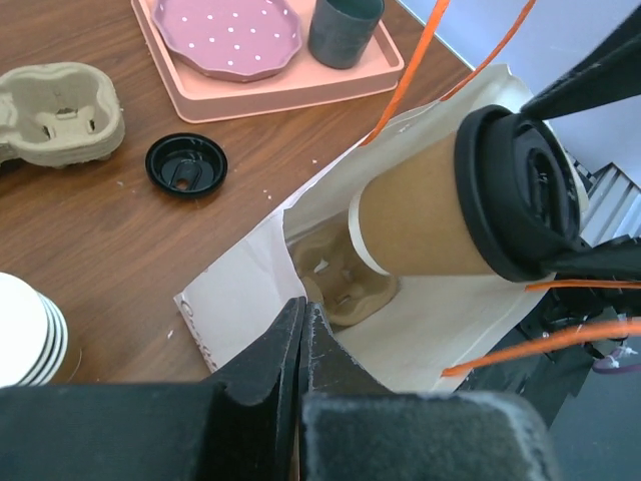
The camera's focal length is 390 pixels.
As far as I can tell, the dark cup near (344, 24) is fifty centimetres from the camera.
The width across the black lid near (185, 164) works out to nine centimetres.
The distance separating the black lid near (185, 164) and the dark cup near (344, 24) is roughly twenty-seven centimetres.
